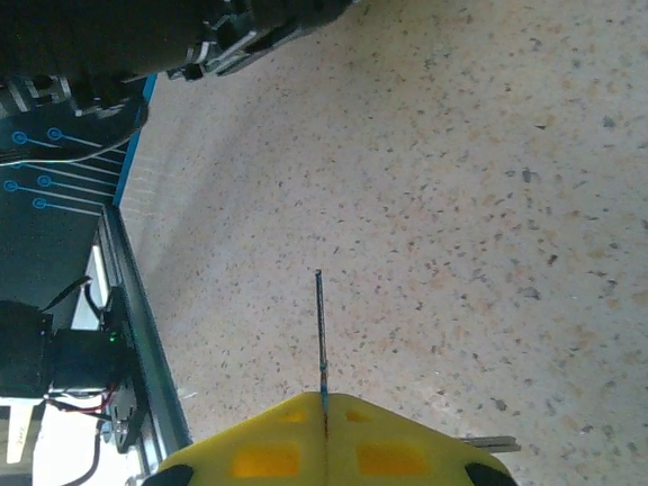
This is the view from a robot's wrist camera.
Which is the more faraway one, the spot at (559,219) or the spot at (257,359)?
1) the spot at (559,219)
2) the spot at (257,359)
2)

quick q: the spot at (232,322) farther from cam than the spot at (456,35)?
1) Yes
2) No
1)

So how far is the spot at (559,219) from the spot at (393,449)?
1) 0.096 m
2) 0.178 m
1)

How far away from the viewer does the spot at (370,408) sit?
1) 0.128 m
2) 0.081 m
2)

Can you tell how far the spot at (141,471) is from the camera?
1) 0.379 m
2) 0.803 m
1)

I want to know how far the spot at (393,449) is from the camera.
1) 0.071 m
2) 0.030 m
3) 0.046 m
1)

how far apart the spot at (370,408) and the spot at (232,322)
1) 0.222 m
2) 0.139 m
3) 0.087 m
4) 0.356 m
1)

